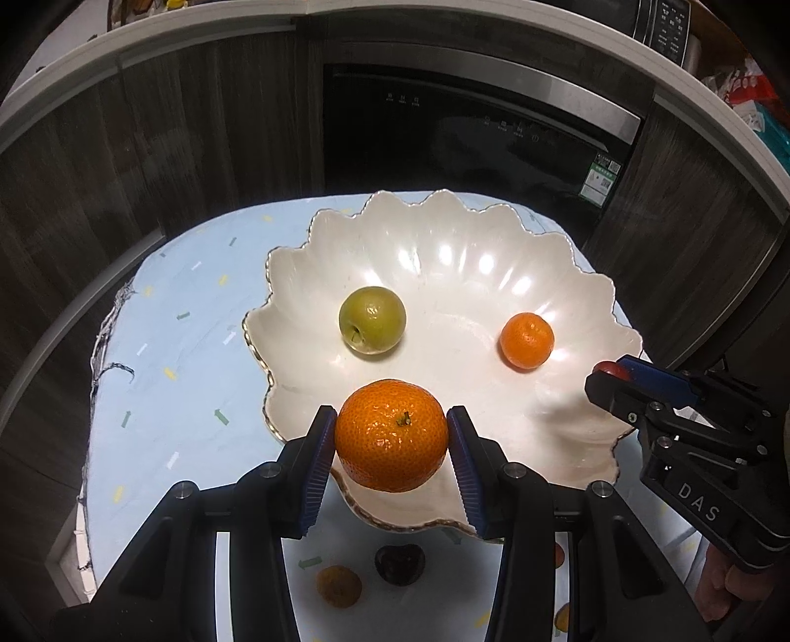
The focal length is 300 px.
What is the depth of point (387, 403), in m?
0.105
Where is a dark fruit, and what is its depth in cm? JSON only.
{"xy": [399, 563], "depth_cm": 13.1}
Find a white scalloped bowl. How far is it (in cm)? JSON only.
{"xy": [444, 257], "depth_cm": 28.0}
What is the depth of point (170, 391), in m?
0.194
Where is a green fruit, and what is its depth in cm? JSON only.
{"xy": [373, 319], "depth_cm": 19.8}
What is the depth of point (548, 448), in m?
0.179
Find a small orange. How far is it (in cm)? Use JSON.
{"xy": [527, 341], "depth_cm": 20.9}
